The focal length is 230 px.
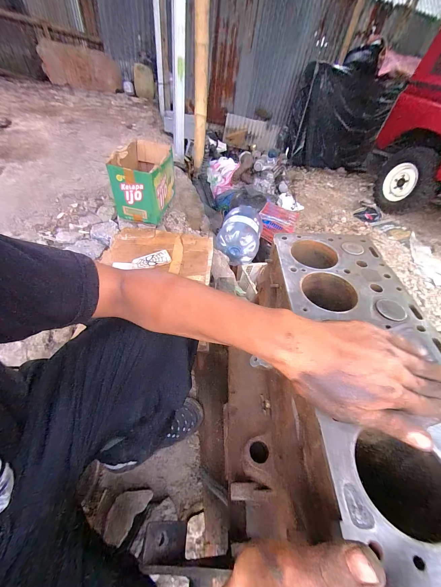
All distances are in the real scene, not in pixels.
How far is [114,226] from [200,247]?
0.471 m

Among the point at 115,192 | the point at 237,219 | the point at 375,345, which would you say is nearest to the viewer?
the point at 375,345

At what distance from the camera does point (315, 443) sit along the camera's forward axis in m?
0.226

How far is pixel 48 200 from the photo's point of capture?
1.204 metres

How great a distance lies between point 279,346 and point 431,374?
159mm

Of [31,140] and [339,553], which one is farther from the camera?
[31,140]

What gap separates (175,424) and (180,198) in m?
1.317

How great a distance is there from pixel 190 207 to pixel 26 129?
1438 millimetres

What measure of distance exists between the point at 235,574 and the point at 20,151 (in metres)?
2.164

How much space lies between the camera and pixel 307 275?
0.370 m

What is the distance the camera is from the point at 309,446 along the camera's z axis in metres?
0.237

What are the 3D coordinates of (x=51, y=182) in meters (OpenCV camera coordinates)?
(-0.947, -0.622, 1.286)

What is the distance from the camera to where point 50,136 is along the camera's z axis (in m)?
1.653

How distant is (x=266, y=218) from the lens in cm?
151.3

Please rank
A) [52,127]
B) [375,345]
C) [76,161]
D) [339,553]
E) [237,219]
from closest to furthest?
[339,553]
[375,345]
[237,219]
[76,161]
[52,127]

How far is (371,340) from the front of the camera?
0.215m

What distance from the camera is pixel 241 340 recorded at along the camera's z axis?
231 mm

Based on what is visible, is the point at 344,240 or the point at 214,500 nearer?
the point at 344,240

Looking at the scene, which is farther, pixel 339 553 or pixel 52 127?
pixel 52 127

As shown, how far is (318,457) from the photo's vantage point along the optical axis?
21.8 centimetres

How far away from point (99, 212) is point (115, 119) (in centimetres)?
154.3

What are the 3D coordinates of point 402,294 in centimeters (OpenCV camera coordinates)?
(26.8, 0.1, 33.7)

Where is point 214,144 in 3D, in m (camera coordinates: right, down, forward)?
(-0.053, -1.431, 2.196)
